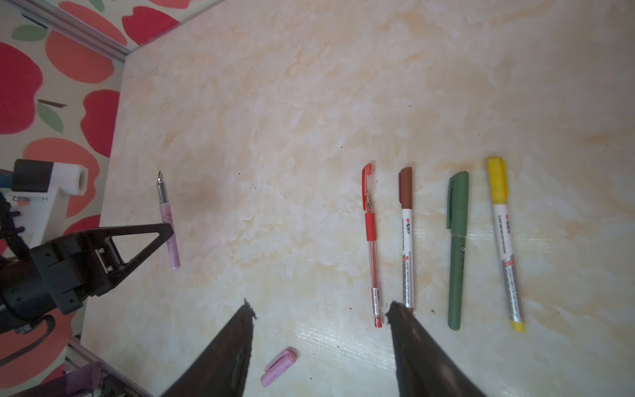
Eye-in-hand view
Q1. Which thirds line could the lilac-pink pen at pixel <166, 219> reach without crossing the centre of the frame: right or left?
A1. left

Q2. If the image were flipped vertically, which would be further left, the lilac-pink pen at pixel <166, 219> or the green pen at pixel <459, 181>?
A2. the lilac-pink pen

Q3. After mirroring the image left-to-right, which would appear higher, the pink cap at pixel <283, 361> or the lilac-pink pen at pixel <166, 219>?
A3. the lilac-pink pen

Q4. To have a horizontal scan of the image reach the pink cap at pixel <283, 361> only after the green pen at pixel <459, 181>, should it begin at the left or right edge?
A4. right

